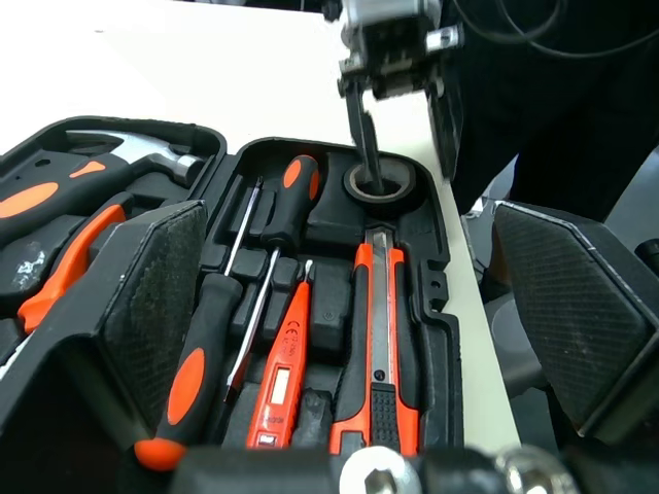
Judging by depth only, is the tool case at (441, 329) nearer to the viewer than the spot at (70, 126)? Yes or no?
Yes
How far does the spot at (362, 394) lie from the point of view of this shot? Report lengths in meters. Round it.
~0.18 m
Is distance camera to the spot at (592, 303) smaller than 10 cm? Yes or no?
Yes
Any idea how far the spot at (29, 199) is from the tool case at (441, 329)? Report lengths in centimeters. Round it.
~26 cm
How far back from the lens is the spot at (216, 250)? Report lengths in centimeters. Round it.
~24 cm
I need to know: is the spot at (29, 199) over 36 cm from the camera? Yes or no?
No
